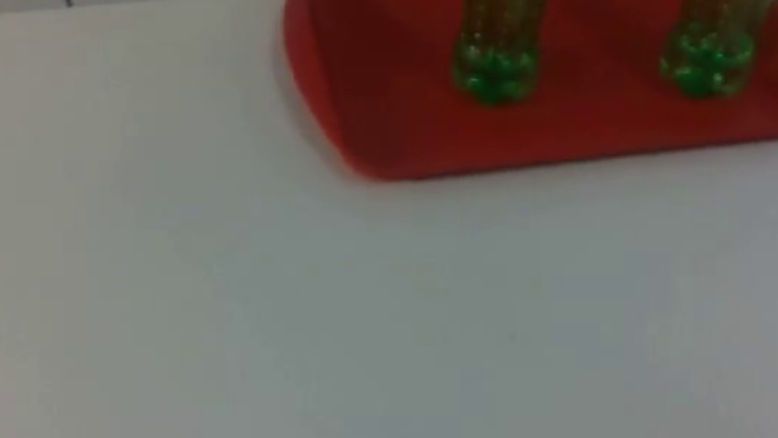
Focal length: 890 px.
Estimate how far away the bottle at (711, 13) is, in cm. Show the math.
Real size ≈ 5.3 cm
Opposite edges: (684, 5), (759, 28)
Size in the image = √((759 - 684)² + (28 - 5)²) = 78 px
Depth = focal length × real size / size in the image = 890 × 5.3 / 78 = 60.5 cm
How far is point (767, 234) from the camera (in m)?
0.561
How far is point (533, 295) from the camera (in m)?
0.526
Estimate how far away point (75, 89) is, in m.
0.648
